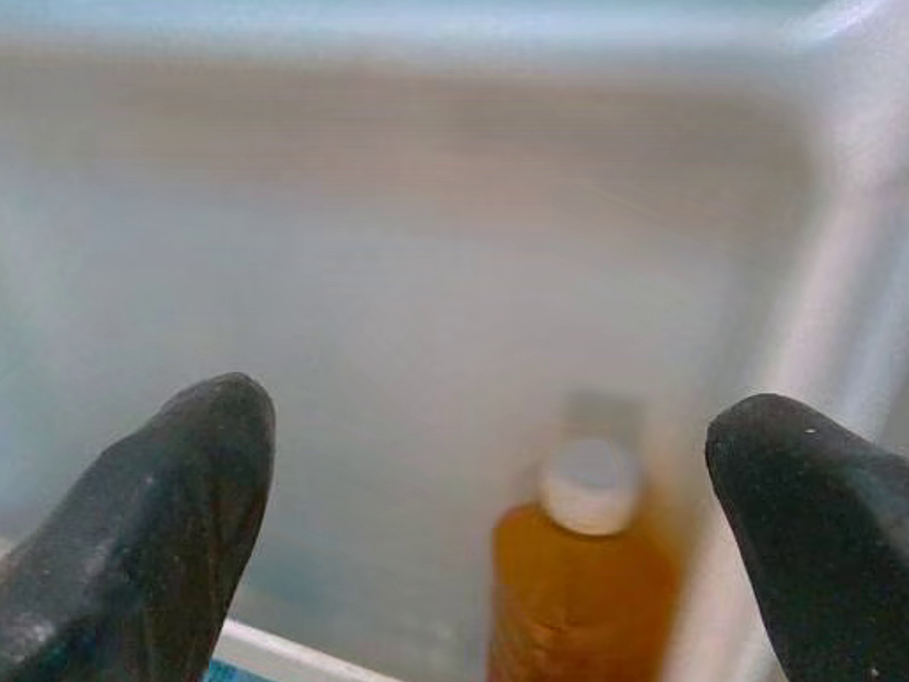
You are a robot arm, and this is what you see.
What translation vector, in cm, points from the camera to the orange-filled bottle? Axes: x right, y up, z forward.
(4.9, -6.2, 22.7)
